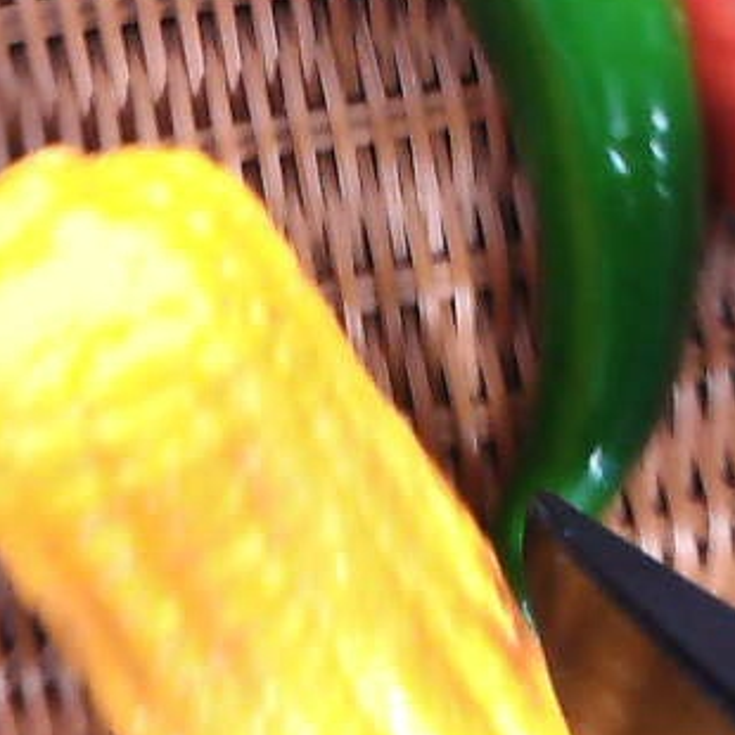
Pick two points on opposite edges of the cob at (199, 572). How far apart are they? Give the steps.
Actual span ~ 4.5 cm
Opposite edges: (67, 661), (410, 432)
Span in the image = sqrt((410 - 67)**2 + (661 - 432)**2) = 412 px
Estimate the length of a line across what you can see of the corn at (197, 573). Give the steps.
Actual span ~ 4.5 cm
Opposite edges: (67, 661), (410, 432)
Span in the image = sqrt((410 - 67)**2 + (661 - 432)**2) = 412 px
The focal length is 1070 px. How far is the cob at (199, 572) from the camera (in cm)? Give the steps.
Depth = focal length * actual span / span in the image = 1070 * 4.5 / 412 = 11.7 cm
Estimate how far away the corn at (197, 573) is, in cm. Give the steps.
Depth = focal length * actual span / span in the image = 1070 * 4.5 / 412 = 11.7 cm
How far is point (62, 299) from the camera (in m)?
0.10
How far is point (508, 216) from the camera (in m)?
0.15
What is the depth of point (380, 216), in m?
0.15
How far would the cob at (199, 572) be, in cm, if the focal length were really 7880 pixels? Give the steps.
Depth = focal length * actual span / span in the image = 7880 * 4.5 / 412 = 86.1 cm
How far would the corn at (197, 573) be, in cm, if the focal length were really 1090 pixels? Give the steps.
Depth = focal length * actual span / span in the image = 1090 * 4.5 / 412 = 11.9 cm
